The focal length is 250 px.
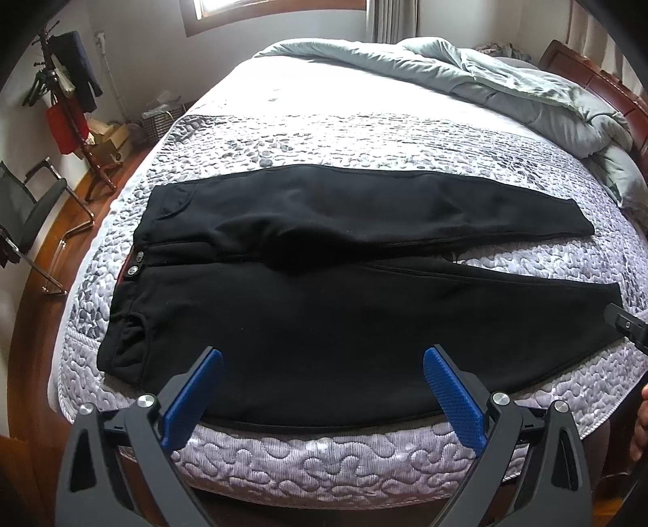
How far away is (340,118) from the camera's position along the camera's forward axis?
53.8 centimetres

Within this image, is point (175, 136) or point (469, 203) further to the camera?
point (175, 136)

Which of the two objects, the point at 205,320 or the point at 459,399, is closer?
the point at 459,399

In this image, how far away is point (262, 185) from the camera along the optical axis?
35.4cm

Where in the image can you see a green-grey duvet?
(506, 77)

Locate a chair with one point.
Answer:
[28, 211]

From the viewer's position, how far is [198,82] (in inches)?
54.71

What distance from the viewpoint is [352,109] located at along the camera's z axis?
0.58 m

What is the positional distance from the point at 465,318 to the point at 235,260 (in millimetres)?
273

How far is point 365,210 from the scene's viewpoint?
0.33m

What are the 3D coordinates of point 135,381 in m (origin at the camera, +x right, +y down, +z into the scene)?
(-0.216, 0.121, 0.207)

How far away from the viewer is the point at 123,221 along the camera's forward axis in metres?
0.36

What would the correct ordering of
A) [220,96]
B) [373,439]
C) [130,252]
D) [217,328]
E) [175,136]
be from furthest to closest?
1. [220,96]
2. [175,136]
3. [130,252]
4. [217,328]
5. [373,439]

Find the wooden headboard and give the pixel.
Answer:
(587, 68)

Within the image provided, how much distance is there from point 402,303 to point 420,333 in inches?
1.50

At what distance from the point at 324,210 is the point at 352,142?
0.23 metres

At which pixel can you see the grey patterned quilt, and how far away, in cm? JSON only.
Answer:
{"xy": [324, 458], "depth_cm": 18.5}

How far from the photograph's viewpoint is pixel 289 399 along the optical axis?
209 millimetres

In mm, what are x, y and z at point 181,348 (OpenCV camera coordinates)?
(-153, 78, 230)

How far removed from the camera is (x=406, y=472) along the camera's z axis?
17.4cm

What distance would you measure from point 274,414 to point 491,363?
0.23m
